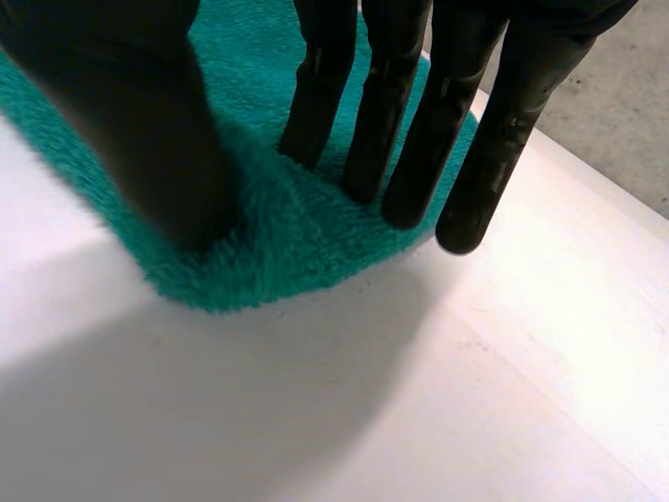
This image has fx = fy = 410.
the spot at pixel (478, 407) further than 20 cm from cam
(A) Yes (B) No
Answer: B
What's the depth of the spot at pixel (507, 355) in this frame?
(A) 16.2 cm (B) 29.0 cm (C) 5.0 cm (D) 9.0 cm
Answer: A
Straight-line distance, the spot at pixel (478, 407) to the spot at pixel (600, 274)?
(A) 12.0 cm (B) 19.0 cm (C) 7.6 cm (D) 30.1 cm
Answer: B
